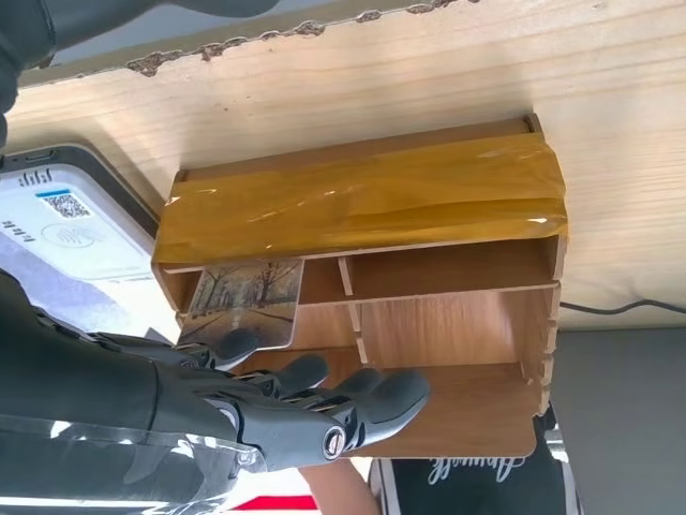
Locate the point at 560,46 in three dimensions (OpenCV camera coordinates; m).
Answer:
(0.098, -0.095, 0.217)

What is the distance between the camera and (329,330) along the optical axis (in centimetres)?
32.1

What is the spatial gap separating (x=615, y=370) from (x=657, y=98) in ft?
0.940

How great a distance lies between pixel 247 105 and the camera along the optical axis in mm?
237

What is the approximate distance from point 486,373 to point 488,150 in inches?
6.52

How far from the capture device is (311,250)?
0.735 feet

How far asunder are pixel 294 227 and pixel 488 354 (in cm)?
17.6

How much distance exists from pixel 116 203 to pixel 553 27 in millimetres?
244

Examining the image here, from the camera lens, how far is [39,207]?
0.830 feet

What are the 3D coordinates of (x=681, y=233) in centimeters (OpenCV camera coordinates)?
(24.1, -1.7, 34.9)

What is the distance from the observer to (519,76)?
22.9 centimetres

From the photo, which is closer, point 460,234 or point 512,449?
point 460,234

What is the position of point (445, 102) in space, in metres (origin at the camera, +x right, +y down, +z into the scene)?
(0.052, -0.079, 0.241)

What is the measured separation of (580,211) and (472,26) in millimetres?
172

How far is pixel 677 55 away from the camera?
22.4 cm

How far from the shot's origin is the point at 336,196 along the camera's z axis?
234mm

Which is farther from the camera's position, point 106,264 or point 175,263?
point 106,264

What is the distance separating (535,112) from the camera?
0.814 ft

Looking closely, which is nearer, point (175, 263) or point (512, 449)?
point (175, 263)

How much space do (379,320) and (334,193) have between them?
0.111 m

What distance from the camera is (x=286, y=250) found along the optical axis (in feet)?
0.741
